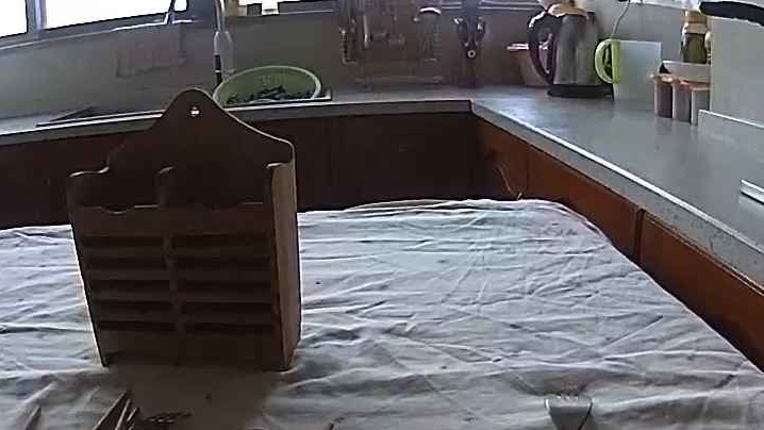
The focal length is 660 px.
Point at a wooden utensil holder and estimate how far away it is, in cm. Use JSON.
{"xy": [189, 216], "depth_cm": 41.1}
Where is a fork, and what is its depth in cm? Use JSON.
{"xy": [567, 413], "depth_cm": 34.6}
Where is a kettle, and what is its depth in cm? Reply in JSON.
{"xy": [562, 33], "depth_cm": 157.3}
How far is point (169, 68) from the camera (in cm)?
205.7
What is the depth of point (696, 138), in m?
0.97
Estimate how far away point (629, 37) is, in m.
1.73
